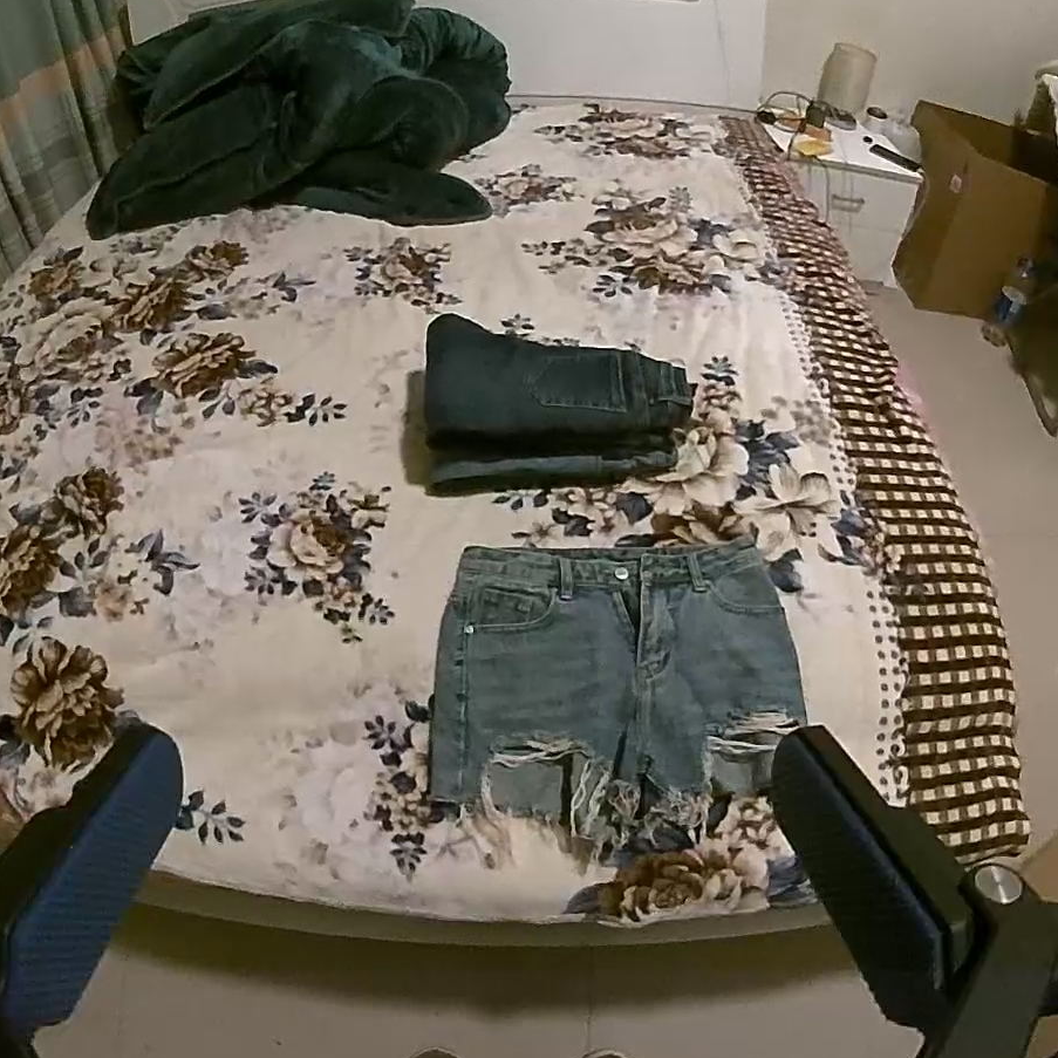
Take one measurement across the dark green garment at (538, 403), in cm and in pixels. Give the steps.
True size ≈ 35.3 cm
Endpoints: (423, 403), (691, 403)
Size in the image = 691 − 423 = 268 px
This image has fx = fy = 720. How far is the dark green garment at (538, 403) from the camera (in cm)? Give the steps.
Depth = focal length × true size / size in the image = 720 × 35.3 / 268 = 94.8 cm
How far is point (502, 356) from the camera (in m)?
0.966
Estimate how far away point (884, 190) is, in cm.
173.6
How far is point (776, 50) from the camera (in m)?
1.737
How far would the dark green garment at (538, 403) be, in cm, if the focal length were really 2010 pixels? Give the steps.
Depth = focal length × true size / size in the image = 2010 × 35.3 / 268 = 264.8 cm
